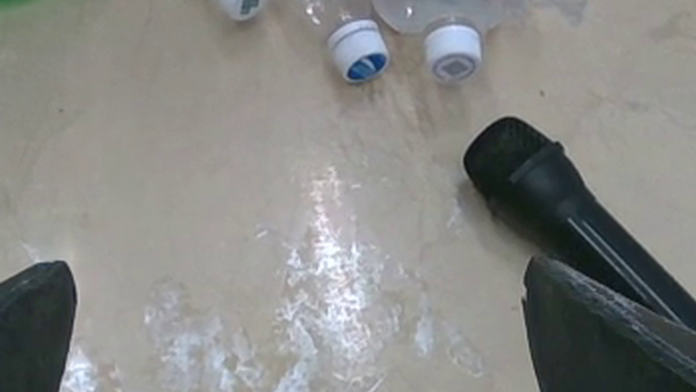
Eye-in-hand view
Moving the black mic @ column 533, row 188 which way, left or right, would make it more off-centre in the picture?
[a] right [b] left
Answer: a
To come at the black mic @ column 533, row 188 from its side facing away from the gripper, should you approach it from its right or left, in the camera's view?
[a] right [b] left
Answer: a
